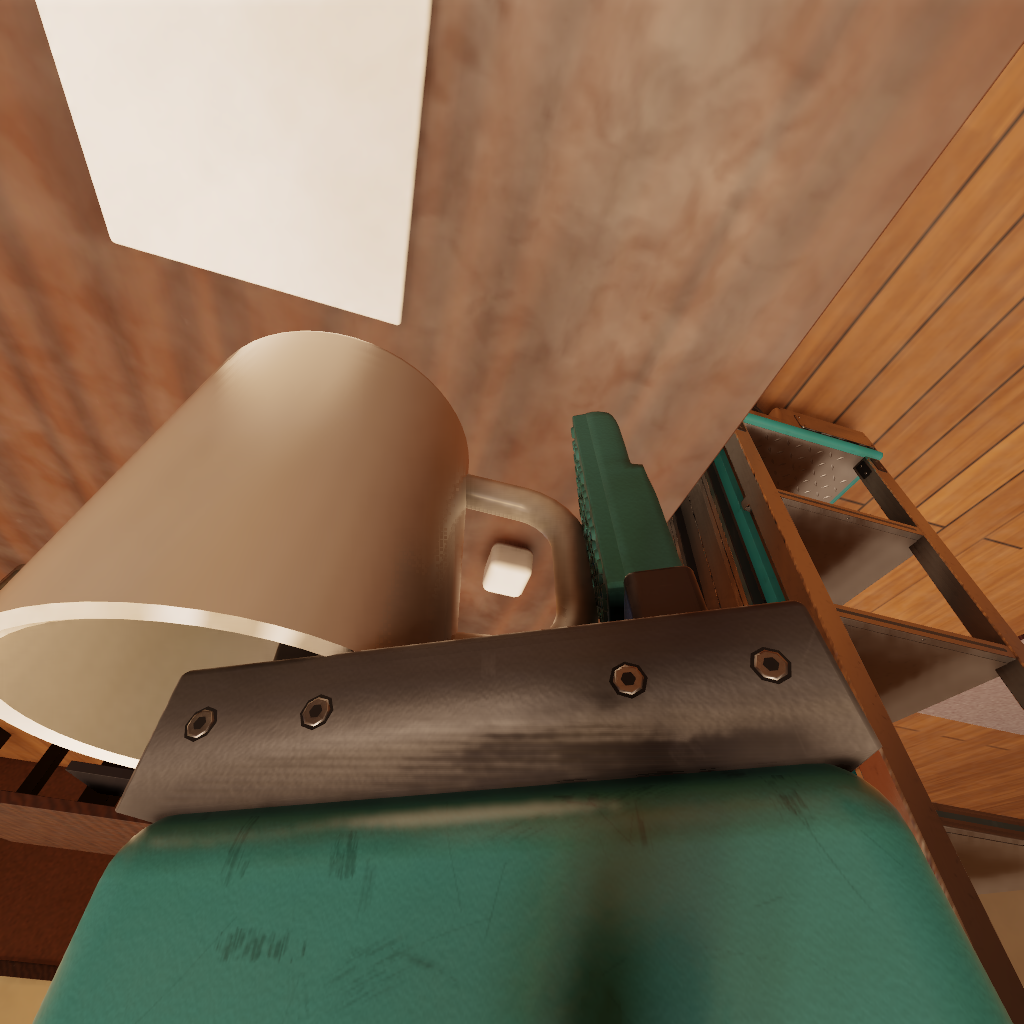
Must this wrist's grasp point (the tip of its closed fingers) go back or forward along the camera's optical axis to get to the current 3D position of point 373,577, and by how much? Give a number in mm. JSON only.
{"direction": "back", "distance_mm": 48}

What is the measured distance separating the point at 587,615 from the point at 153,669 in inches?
4.42

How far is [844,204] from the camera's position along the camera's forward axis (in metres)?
0.247

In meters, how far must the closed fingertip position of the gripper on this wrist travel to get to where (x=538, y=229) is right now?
0.206

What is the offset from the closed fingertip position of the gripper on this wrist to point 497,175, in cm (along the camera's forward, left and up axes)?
(11.9, 0.4, 17.4)

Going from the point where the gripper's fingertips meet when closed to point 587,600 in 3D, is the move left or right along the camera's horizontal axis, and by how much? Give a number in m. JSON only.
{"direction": "right", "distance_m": 0.023}

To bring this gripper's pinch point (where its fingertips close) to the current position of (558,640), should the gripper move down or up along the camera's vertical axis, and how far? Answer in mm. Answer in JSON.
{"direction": "down", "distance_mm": 27}

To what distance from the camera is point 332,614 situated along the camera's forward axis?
0.241 feet

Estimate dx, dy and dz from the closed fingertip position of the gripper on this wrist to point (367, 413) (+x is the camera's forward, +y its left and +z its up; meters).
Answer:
(-0.022, 0.030, 0.015)

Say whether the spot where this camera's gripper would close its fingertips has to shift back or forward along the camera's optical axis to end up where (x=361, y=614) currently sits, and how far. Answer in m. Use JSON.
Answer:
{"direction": "back", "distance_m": 0.054}

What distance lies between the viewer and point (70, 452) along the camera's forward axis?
41.9cm

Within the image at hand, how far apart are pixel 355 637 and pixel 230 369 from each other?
0.083 metres

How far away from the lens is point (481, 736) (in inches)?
2.31

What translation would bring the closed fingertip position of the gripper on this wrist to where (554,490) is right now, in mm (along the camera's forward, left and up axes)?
(274, -41, 11)

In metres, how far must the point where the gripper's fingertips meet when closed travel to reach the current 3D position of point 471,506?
0.018

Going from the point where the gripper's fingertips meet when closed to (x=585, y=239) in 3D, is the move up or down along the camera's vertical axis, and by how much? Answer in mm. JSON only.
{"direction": "up", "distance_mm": 150}

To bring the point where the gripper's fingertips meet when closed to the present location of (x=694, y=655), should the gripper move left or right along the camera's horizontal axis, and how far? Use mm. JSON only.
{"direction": "right", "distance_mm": 28}

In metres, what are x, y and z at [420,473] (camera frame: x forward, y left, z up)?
(0.111, 0.022, 0.009)

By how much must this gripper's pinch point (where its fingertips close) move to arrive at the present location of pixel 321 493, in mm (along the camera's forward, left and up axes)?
(-44, 32, -5)

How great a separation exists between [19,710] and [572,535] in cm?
12.5
